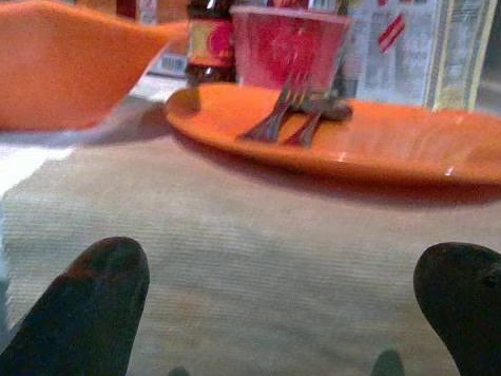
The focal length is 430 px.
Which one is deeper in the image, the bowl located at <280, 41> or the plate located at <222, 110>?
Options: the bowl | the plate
the bowl
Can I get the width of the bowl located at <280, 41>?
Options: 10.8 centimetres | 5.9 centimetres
5.9 centimetres
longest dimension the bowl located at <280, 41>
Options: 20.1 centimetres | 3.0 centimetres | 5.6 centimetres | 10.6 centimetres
10.6 centimetres
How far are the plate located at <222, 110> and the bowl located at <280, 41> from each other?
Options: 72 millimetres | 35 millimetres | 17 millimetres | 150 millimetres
150 millimetres
